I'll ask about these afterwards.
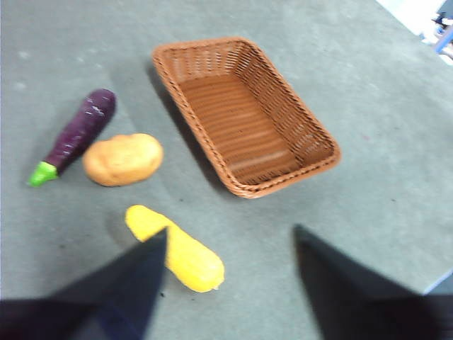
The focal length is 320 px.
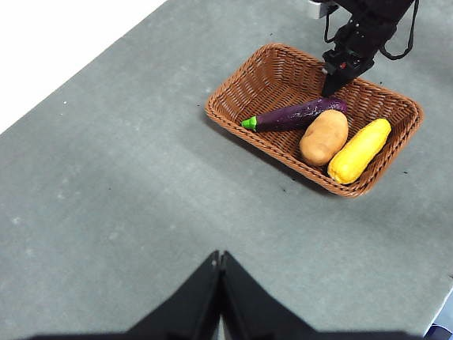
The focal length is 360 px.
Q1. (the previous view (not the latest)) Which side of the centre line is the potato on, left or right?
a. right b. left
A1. b. left

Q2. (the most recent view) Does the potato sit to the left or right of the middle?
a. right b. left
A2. a. right

